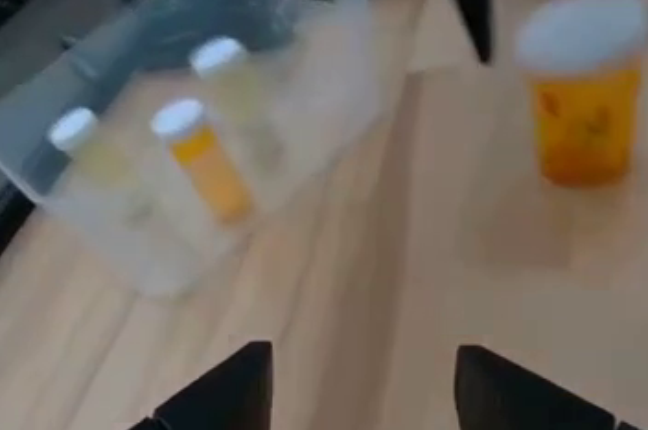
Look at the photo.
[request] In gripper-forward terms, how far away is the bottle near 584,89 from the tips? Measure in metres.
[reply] Approx. 0.131m.
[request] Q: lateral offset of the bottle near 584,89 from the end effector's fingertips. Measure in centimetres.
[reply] Estimate: 8.6cm right.
